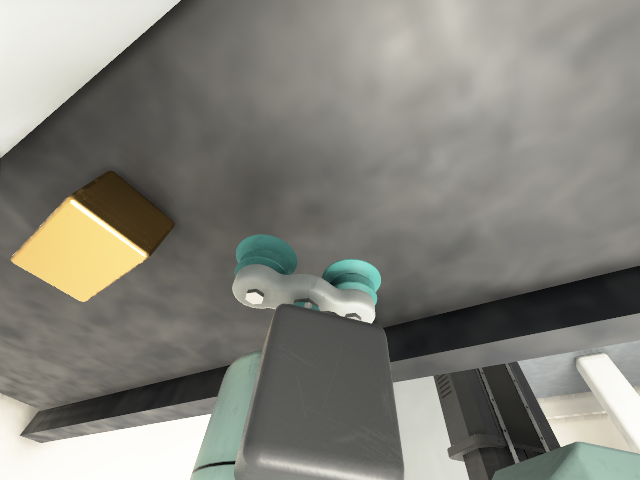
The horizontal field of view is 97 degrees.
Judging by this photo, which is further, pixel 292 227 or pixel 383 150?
pixel 292 227

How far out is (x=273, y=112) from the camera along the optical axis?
17.7 centimetres

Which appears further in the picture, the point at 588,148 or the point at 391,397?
the point at 588,148

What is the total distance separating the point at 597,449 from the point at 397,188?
1.644 feet

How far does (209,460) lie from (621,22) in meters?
0.252

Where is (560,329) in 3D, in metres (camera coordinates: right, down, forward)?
(0.194, 0.072, 0.227)

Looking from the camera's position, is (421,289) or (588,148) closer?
(588,148)

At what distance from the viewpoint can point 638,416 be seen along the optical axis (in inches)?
61.62

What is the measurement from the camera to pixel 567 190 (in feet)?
0.643

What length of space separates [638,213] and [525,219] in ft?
0.249

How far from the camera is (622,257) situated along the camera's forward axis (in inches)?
8.99

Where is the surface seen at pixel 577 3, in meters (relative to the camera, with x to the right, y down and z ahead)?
(0.125, -0.115, 0.137)

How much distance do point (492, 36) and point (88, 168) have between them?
27.6cm

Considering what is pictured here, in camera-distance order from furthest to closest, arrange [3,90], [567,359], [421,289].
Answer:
[567,359] > [421,289] > [3,90]

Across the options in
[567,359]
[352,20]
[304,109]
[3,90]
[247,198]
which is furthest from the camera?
[567,359]

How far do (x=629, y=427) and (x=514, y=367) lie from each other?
1.633 m

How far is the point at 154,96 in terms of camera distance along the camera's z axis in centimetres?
17.6

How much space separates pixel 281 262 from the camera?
14.0cm

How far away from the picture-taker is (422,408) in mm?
1743

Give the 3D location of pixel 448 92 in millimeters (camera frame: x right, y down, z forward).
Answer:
(75, -86, 164)

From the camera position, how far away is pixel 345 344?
0.070 metres

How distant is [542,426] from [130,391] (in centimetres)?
82.3

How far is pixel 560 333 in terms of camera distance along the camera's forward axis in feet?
0.755
